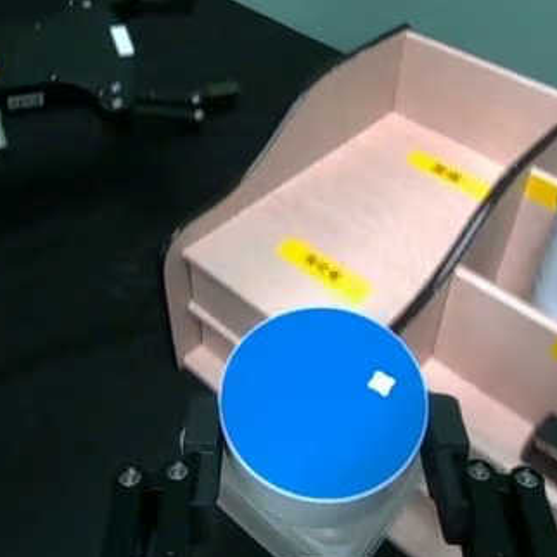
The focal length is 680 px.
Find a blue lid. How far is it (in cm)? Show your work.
Position in the image: (324, 391)
Opposite edges: (220, 404), (426, 404)
Size in the image = 426 - 220 = 206 px
True size: about 4.5 cm
Distance from the camera = focal length * true size / size in the image = 680 * 4.5 / 206 = 14.9 cm
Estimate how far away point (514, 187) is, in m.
0.302
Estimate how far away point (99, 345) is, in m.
0.378
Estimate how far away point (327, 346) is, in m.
0.157
